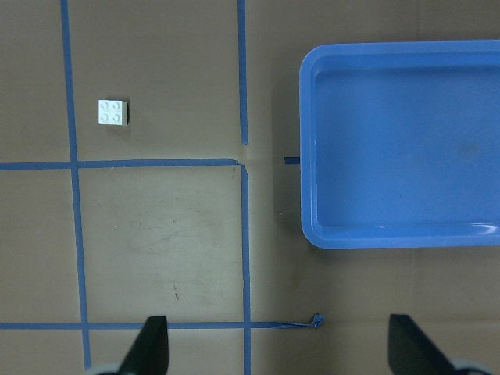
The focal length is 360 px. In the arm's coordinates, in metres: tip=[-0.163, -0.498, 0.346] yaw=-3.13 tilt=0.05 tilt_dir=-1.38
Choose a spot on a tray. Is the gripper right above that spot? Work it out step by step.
Tray: pixel (400, 117)
Spot straight below the gripper: (265, 213)
Offset right in the picture ≈ 0.188 m
Offset up in the picture ≈ 0.130 m
Picture right, in the arm's axes = (cos(yaw), sin(yaw)) = (cos(-3.13), sin(-3.13)) = (-1.000, -0.012)
Picture up, in the arm's axes = (-sin(yaw), cos(yaw)) = (0.012, -1.000)
Move = offset right × picture right + offset up × picture up = 0.188 × (-1.000, -0.012) + 0.130 × (0.012, -1.000) = (-0.186, -0.132) m
New position = tip + move = (-0.163, -0.498) + (-0.186, -0.132) = (-0.349, -0.630) m
Distance to move = √((-0.186)² + (-0.132)²) = 0.228 m
Lined up (within 0.02 m)? 0.228 ≥ 0.02, so no
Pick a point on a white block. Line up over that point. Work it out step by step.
White block: pixel (112, 111)
Spot straight below the gripper: (265, 213)
Offset right in the picture ≈ -0.202 m
Offset up in the picture ≈ 0.146 m
Picture right, in the arm's axes = (cos(yaw), sin(yaw)) = (cos(-3.13), sin(-3.13)) = (-1.000, -0.012)
Picture up, in the arm's axes = (-sin(yaw), cos(yaw)) = (0.012, -1.000)
Move = offset right × picture right + offset up × picture up = -0.202 × (-1.000, -0.012) + 0.146 × (0.012, -1.000) = (0.204, -0.144) m
New position = tip + move = (-0.163, -0.498) + (0.204, -0.144) = (0.041, -0.642) m
Distance to move = √(0.204² + (-0.144)²) = 0.250 m
Lined up to begin with (within 0.02 m)? 0.250 ≥ 0.02, so no
